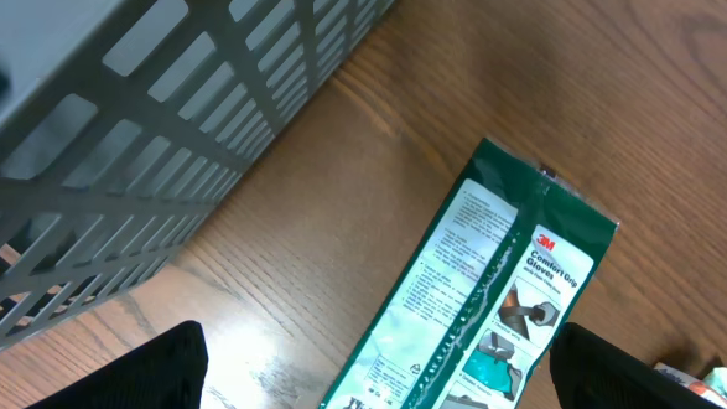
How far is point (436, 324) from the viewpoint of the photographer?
12.62 inches

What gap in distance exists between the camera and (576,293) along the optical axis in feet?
1.09

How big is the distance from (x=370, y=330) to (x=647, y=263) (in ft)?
0.81

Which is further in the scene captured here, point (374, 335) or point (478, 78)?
point (478, 78)

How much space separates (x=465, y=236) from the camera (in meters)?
0.33

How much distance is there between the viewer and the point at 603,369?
73 mm

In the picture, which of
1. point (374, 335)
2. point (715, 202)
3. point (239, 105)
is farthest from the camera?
point (715, 202)

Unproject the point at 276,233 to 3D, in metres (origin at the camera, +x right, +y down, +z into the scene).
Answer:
(-0.071, 0.024, 0.337)

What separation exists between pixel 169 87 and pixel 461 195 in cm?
25.6

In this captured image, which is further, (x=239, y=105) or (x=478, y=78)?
(x=478, y=78)

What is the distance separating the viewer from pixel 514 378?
0.32 meters

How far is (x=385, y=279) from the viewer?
33.5 centimetres

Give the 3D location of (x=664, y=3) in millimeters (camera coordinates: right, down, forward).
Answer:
(282, -189, 362)

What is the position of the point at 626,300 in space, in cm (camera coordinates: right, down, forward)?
(22.6, 8.3, 33.6)

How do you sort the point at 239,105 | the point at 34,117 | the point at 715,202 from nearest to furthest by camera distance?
the point at 34,117 < the point at 239,105 < the point at 715,202

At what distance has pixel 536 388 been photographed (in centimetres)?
32.8

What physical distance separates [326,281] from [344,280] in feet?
0.05

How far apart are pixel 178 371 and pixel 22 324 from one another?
14.8 centimetres

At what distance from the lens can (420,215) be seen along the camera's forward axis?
340 millimetres

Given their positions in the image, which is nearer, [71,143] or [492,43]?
[71,143]

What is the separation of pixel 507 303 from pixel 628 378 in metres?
0.27

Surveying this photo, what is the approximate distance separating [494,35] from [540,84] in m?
0.06

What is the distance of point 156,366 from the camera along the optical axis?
0.08m
